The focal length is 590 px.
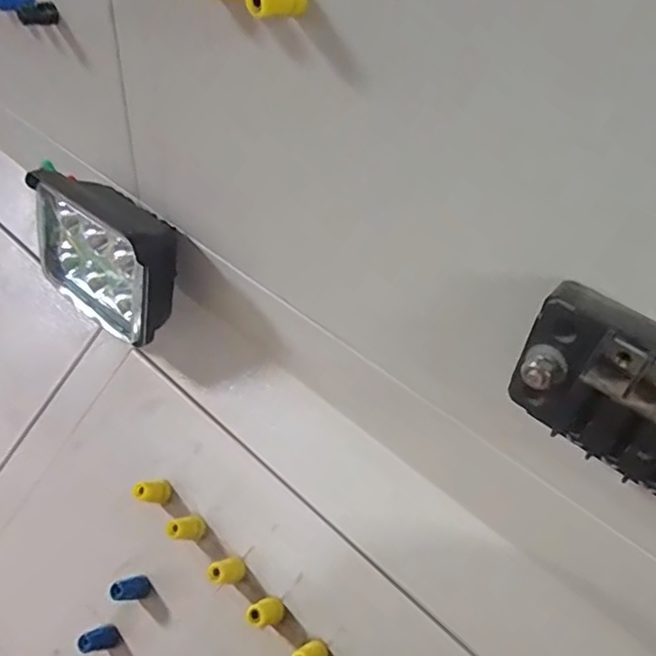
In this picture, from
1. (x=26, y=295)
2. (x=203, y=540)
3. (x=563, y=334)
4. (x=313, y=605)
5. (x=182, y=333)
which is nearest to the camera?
(x=563, y=334)

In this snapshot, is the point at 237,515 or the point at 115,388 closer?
the point at 237,515

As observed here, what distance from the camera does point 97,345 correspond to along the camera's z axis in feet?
1.352

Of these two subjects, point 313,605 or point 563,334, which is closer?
point 563,334

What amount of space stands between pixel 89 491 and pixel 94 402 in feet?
0.190

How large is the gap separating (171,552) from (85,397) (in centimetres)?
12.9

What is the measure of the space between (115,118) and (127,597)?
0.277 metres

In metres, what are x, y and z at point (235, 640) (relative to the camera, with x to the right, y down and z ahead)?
(-0.049, 0.165, 0.312)

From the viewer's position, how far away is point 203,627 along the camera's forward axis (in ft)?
1.052

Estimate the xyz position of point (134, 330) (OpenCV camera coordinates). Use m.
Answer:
(-0.114, 0.002, 0.347)

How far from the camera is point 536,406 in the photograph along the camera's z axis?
211 millimetres

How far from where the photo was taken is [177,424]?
366mm

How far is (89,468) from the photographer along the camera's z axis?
1.272 ft

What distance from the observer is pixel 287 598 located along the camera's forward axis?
1.004 ft

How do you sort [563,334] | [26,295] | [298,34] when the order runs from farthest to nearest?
[26,295] → [298,34] → [563,334]

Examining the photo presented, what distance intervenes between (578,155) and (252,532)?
27.7 cm

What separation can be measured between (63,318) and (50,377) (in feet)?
0.146

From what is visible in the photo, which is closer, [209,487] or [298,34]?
[298,34]

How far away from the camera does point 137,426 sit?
378mm

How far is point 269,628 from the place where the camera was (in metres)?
0.304

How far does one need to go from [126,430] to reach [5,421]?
113 mm

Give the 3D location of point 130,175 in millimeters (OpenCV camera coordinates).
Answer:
(-123, -95, 368)

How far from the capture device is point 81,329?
417 millimetres
